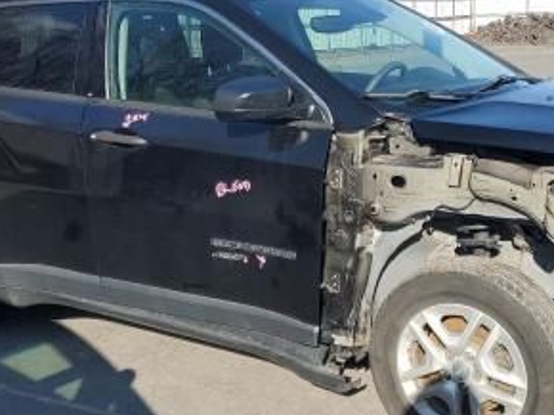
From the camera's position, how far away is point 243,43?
4027 millimetres

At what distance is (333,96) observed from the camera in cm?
382

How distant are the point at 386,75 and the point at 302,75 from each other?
1.73 feet

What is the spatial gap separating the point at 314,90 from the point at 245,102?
344 mm

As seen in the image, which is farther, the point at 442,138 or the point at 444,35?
the point at 444,35

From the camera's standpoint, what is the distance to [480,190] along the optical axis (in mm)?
3495

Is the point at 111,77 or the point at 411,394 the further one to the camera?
the point at 111,77

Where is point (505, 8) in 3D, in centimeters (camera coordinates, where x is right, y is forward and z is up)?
(882, 3520, 769)

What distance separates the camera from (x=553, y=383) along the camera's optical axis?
3398mm

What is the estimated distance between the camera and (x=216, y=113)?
13.0ft

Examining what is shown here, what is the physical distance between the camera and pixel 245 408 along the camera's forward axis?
4292 mm

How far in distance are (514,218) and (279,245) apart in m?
0.99

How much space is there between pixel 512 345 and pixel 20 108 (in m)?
2.68

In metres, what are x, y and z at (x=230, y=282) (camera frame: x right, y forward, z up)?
(-0.20, 4.07, -0.32)

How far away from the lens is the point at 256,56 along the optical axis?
3990 millimetres

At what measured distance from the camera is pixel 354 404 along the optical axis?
4310 millimetres

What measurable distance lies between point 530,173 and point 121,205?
1897mm

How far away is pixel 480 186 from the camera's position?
3.49 meters

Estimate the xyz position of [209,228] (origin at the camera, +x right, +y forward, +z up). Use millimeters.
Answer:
(-292, 4072, -91)

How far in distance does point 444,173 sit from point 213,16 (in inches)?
50.9
